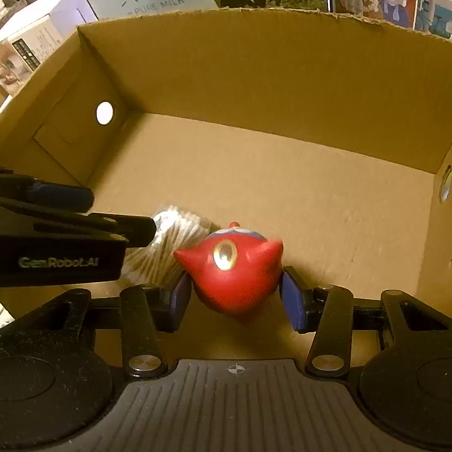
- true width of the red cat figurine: 4.0 cm.
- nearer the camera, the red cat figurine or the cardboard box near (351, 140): The red cat figurine.
